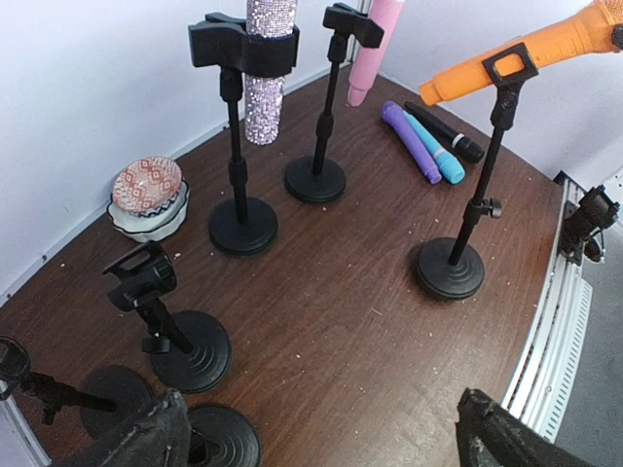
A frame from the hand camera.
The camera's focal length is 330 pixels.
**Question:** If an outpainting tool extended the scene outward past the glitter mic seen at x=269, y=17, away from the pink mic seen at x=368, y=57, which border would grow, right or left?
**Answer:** Left.

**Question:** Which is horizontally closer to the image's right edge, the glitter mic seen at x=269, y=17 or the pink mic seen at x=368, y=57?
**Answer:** The pink mic.

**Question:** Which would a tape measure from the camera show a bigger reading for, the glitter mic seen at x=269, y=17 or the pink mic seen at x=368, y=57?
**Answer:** The pink mic.

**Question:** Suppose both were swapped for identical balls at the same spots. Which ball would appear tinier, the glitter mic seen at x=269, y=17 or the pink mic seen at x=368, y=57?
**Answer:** The pink mic.

